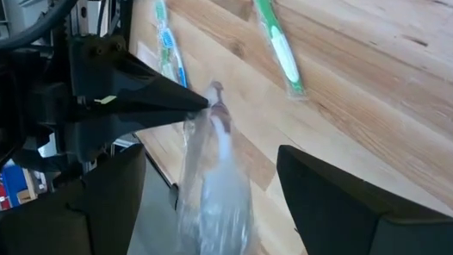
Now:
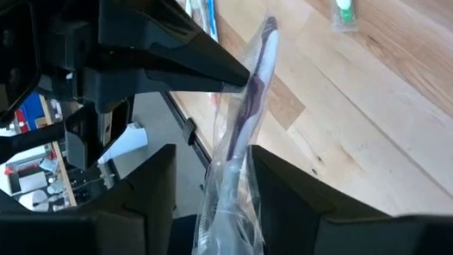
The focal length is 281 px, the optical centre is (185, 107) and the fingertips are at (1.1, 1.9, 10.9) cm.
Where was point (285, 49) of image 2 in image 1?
[252, 116]
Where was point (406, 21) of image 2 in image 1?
[346, 91]
